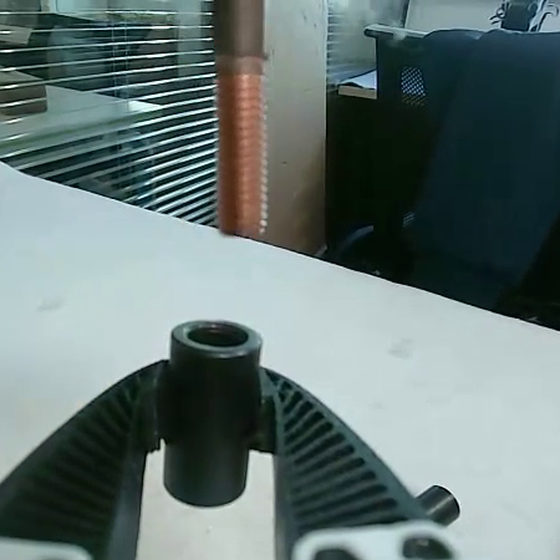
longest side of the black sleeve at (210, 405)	1.7 inches
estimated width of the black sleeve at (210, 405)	1.0 inches
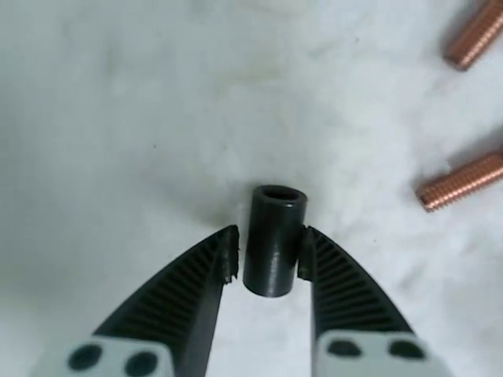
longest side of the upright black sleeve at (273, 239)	1.6 inches
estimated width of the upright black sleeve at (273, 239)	0.7 inches
